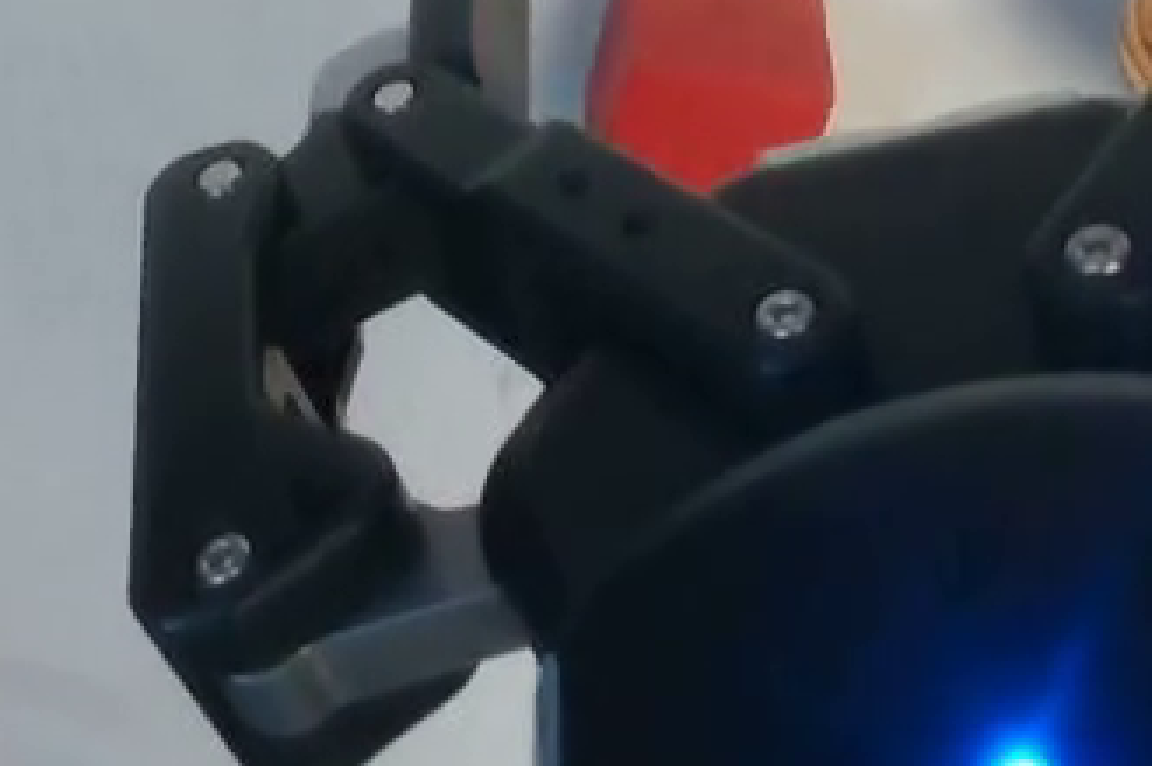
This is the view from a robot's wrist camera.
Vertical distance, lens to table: 17.1 inches
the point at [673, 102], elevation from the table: 2.0 inches
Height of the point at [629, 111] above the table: 2.0 inches
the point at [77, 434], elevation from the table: 0.0 inches
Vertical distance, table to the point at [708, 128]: 2.0 inches
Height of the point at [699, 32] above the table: 1.3 inches
